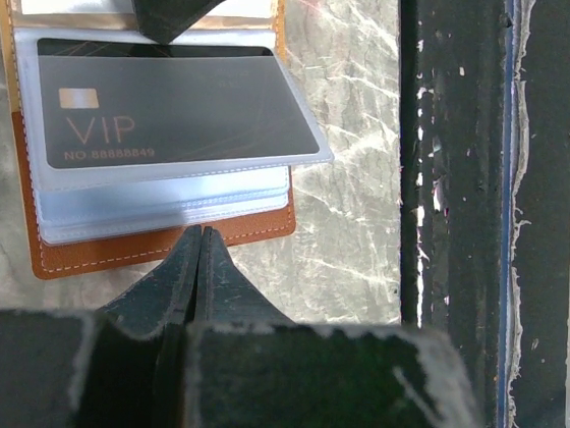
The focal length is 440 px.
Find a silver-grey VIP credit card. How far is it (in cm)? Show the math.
Pixel: (150, 104)
Edges: (43, 104), (291, 90)
Size in the image = sqrt((291 - 43)^2 + (104 - 90)^2) = 248 px
Real size ≈ 8.4 cm
Distance = focal length * real size / size in the image = 440 * 8.4 / 248 = 14.9 cm
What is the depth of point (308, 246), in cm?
19.6
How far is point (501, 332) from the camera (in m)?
0.245
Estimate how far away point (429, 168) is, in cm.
21.8
